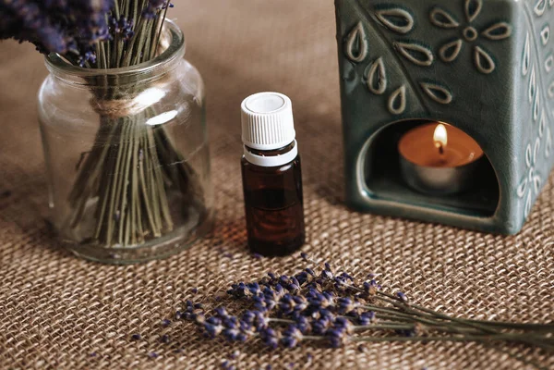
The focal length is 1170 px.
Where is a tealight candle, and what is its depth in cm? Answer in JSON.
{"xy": [439, 158], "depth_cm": 53.6}
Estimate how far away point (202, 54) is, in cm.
67.1
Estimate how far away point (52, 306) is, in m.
0.493
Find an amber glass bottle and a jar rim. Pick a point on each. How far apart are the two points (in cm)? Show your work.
Amber glass bottle: at (271, 176), depth ~ 49.5 cm
Jar rim: at (126, 71), depth ~ 47.4 cm
Difference in the image plane ~ 7.2 cm
Depth difference = 49.5 - 47.4 = 2.1 cm
Straight-line distance = sqrt(difference in the image plane**2 + depth difference**2) = sqrt(7.2**2 + 2.1**2) = 7.5 cm
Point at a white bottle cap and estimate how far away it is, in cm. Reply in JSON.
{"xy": [268, 121], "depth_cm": 47.5}
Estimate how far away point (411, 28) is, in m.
0.479
